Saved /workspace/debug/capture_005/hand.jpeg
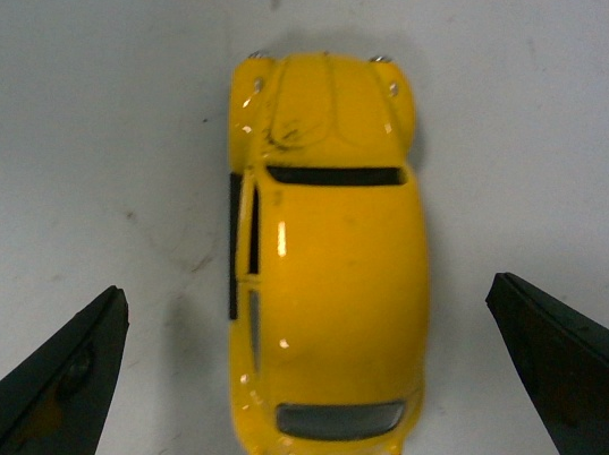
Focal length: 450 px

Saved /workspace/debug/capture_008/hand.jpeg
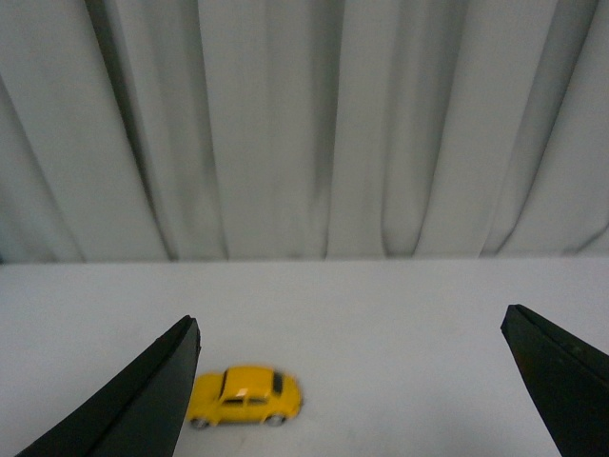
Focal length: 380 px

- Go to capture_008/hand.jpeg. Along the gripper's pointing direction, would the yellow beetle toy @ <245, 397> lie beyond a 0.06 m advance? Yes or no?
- yes
